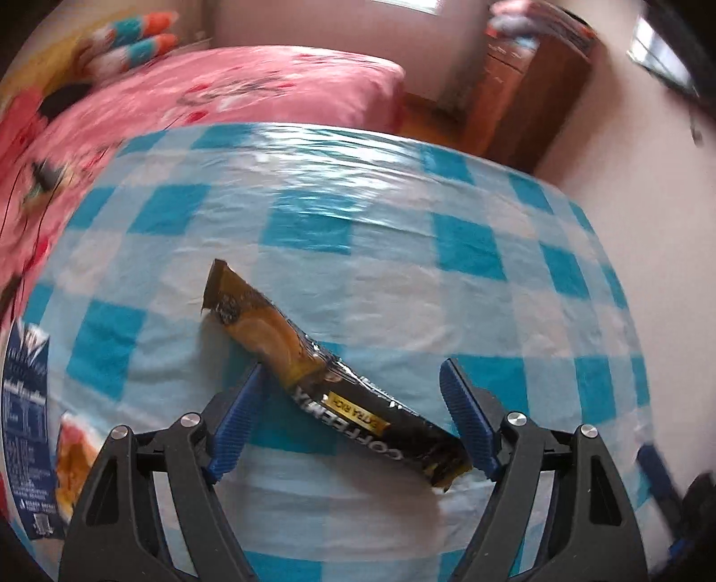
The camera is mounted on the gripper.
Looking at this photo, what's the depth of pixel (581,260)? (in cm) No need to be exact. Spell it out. twenty-two centimetres
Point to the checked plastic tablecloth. (470,251)
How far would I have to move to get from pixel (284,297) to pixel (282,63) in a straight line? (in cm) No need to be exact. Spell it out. one hundred three centimetres
